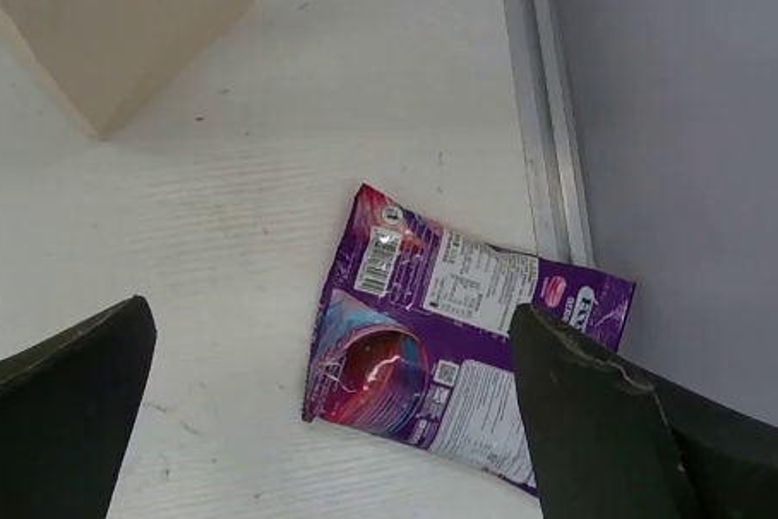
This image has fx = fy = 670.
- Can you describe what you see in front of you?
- A shiny purple packet with printed labels and a barcode lies on a worn white surface. A plain tan corner of a box or block shows at the top left, and a metal strip and grey panel run along the right. Your two dark gripper fingers reach in from the bottom, one of them covering part of the packet.
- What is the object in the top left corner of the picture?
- A plain tan box or block
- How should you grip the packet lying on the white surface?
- Gently, pinching across its narrower width
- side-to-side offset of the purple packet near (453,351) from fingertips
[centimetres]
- right 5.6 cm
